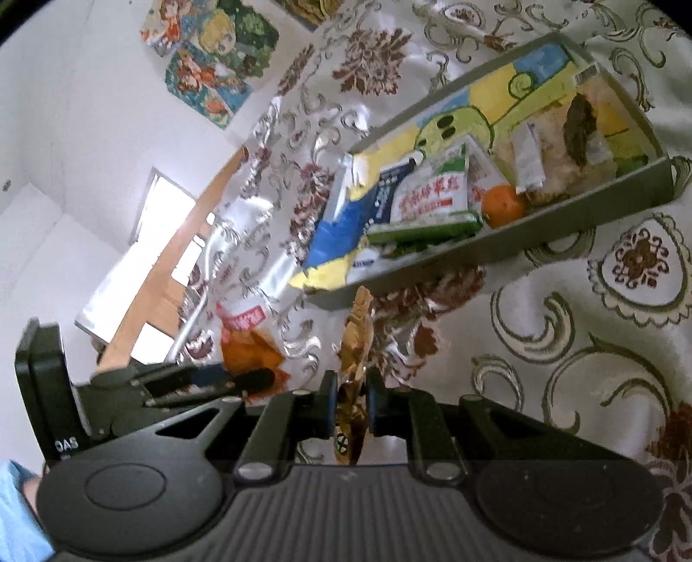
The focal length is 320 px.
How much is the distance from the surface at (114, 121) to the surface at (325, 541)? ~180.7 centimeters
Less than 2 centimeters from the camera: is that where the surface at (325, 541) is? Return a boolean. False
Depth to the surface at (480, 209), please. ~22.9 centimeters
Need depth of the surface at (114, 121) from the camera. ~107.8 centimeters
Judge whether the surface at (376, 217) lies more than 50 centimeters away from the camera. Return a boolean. False
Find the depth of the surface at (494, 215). ~20.0 centimeters
